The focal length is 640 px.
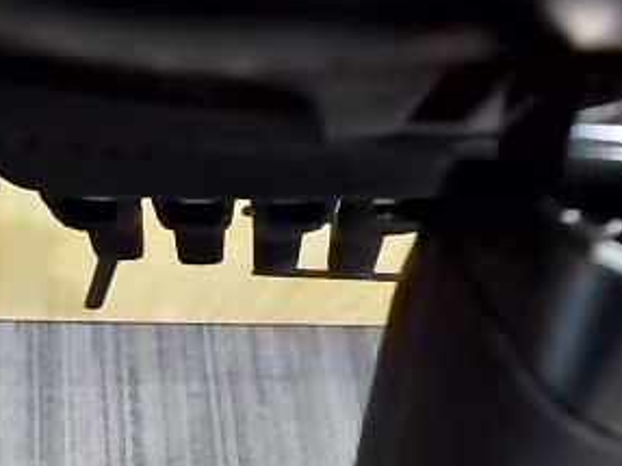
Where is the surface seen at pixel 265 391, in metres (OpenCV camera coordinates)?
(-0.055, 0.192, 0.765)

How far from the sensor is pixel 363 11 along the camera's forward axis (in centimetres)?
4.8

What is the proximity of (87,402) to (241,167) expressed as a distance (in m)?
0.676

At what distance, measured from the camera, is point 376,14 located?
48 millimetres

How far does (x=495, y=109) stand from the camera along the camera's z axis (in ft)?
0.178

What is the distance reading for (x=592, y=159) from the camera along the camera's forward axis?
1.99 inches

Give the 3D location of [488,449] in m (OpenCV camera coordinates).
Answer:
(0.012, 0.015, 0.045)

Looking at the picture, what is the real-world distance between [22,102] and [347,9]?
0.094 feet

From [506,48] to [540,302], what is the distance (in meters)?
0.018

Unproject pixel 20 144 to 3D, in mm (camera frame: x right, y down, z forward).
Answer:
(-29, -9, 64)

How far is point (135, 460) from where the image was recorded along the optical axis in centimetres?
66.4

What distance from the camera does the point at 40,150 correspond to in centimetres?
6.6

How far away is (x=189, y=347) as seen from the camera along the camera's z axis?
752 mm

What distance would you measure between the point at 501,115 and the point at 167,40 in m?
0.026

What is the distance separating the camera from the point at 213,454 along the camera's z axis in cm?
70.4

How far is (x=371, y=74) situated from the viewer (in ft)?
0.170

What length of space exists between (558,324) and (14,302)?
67.5 cm

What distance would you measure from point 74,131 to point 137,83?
0.45 inches
